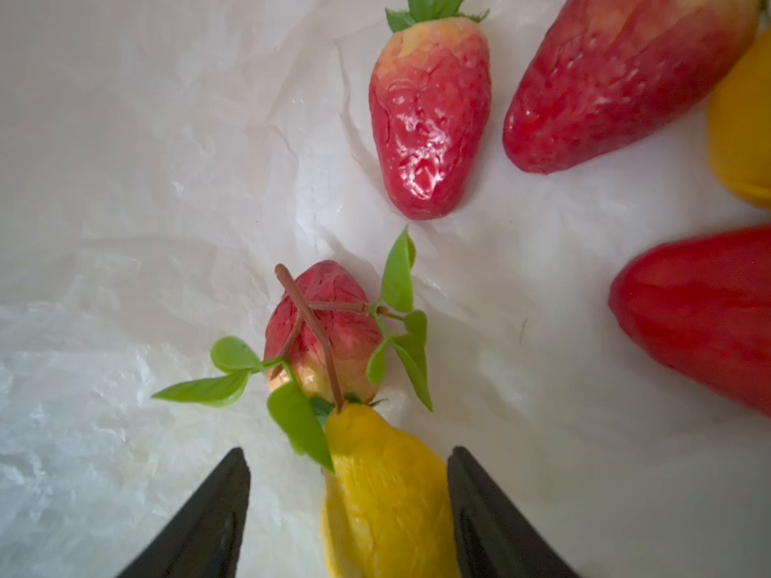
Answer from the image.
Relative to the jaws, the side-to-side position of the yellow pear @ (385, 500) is 1.2 centimetres right.
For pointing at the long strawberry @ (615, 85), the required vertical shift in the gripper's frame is up.
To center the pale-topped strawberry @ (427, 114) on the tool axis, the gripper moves 3.4 centimetres right and 8.5 centimetres up.
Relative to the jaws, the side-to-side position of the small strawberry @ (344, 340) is 0.1 centimetres right.
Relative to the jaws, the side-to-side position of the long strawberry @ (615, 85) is 8.7 centimetres right.
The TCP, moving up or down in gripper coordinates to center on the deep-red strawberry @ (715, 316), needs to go 3.7 centimetres up.
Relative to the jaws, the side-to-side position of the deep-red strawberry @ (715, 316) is 10.7 centimetres right.
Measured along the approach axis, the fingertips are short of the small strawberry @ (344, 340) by 4.3 centimetres.
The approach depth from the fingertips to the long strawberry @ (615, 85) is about 5.5 centimetres.
